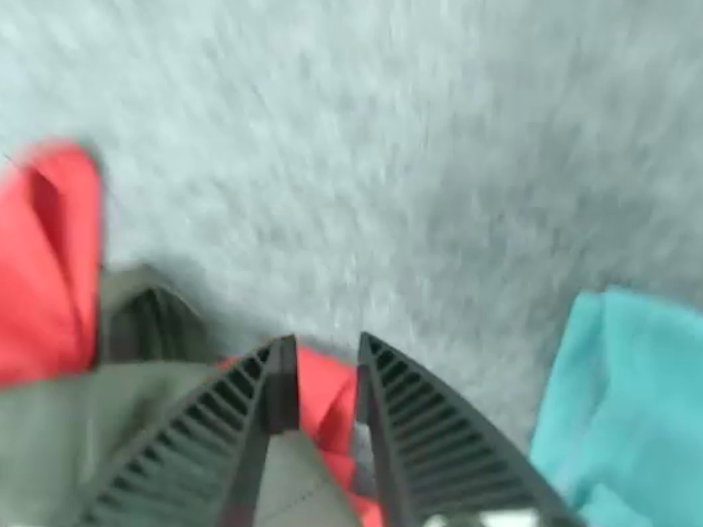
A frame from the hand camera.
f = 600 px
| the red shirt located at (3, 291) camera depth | 21.2 centimetres |
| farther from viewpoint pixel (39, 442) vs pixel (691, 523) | pixel (691, 523) |
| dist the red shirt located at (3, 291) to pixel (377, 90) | 15.4 centimetres |
